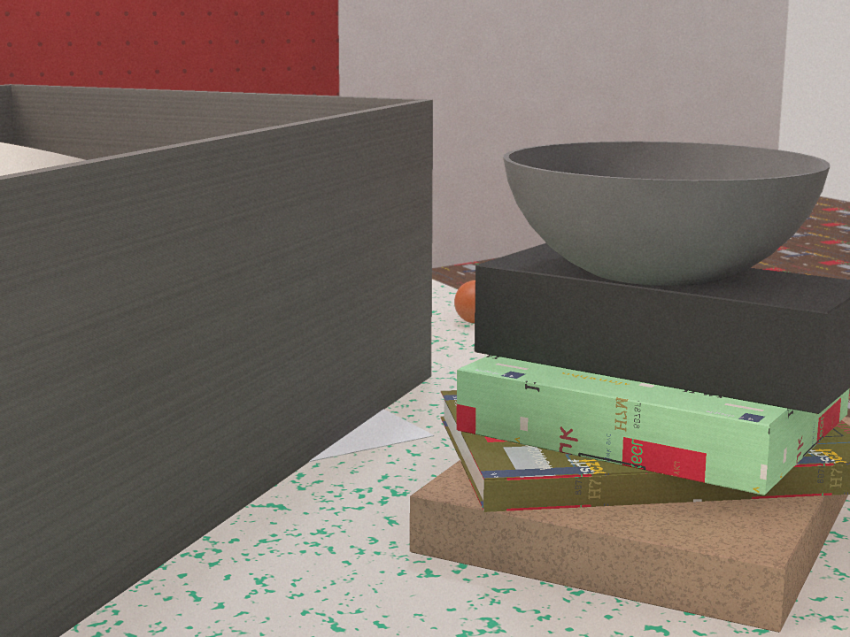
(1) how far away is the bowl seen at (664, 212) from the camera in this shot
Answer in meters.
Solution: 0.64 meters.
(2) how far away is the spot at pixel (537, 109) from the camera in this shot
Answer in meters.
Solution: 4.83 meters.
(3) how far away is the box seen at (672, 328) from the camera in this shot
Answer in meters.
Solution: 0.69 meters.
